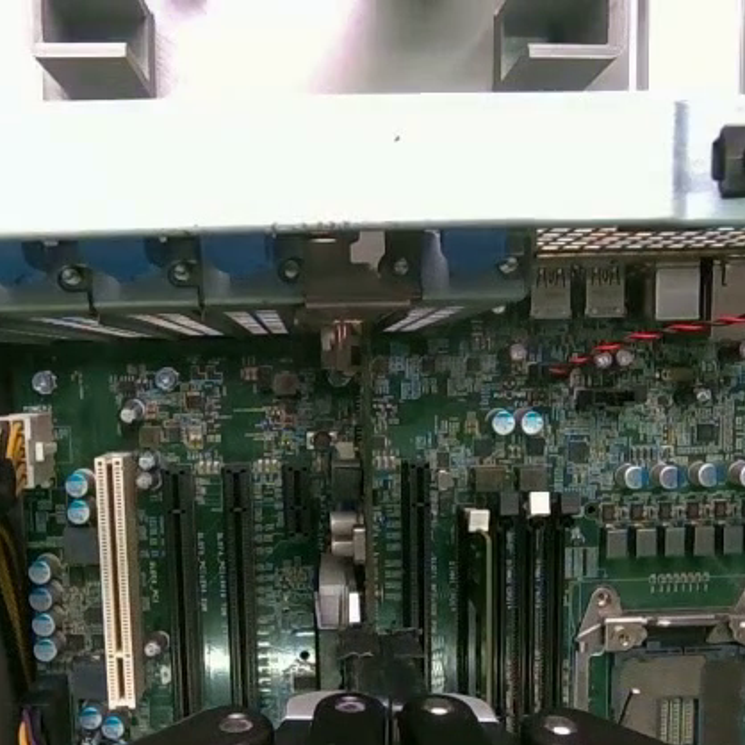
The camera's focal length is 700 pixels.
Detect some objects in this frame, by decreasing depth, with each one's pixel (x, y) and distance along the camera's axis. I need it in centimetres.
black memory slot: [526, 555], 24.5 cm
black memory slot: [464, 539], 24.4 cm
black memory slot: [237, 492], 24.2 cm
black memory slot: [553, 532], 24.2 cm
black memory slot: [416, 510], 24.1 cm
silver capacitor: [704, 474], 24.0 cm
black memory slot: [177, 485], 24.0 cm
silver capacitor: [630, 476], 24.0 cm
silver capacitor: [667, 474], 24.0 cm
black expansion slot: [294, 476], 23.8 cm
white expansion slot: [116, 492], 23.1 cm

